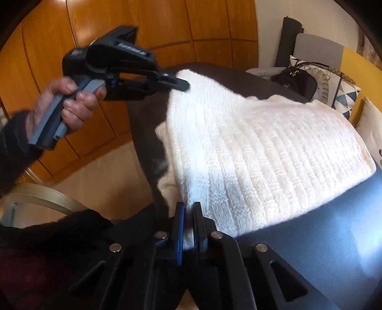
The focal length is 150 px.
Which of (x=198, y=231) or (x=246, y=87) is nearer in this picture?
(x=198, y=231)

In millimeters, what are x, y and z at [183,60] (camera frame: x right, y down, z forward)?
(-35, -749, 843)

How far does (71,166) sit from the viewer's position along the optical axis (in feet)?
3.221

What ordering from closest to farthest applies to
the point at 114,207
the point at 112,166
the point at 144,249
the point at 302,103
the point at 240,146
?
the point at 144,249
the point at 240,146
the point at 302,103
the point at 114,207
the point at 112,166

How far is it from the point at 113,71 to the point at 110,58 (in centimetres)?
2.1

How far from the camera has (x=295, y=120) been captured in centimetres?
18.2

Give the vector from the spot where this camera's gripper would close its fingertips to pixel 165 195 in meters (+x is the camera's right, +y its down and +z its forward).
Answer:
(-0.025, -0.005, 0.025)

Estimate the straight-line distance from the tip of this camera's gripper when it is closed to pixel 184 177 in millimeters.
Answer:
29

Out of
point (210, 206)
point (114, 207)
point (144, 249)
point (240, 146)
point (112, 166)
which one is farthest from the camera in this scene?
point (112, 166)

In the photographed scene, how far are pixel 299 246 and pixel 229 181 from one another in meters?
0.118

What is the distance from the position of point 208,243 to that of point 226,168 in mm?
90

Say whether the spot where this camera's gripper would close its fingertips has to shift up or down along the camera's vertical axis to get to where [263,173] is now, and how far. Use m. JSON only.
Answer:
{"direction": "up", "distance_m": 0.029}

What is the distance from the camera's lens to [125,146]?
1175mm

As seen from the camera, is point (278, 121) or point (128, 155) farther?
point (128, 155)

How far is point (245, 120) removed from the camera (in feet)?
0.642

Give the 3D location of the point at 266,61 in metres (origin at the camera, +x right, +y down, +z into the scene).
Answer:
(0.781, -1.036, 1.014)

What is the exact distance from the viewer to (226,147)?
0.164m

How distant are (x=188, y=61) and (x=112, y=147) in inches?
35.74

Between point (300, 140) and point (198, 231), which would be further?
point (300, 140)

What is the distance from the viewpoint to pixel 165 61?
0.803 metres

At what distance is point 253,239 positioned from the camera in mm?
131

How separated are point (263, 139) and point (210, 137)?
68 millimetres

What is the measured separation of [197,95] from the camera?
202 mm

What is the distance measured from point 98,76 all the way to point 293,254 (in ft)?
1.016

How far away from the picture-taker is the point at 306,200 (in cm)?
11.3

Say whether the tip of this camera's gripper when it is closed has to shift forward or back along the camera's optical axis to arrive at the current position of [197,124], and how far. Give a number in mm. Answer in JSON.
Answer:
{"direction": "forward", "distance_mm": 60}

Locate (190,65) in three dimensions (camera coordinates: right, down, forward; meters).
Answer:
(0.015, -0.611, 0.739)
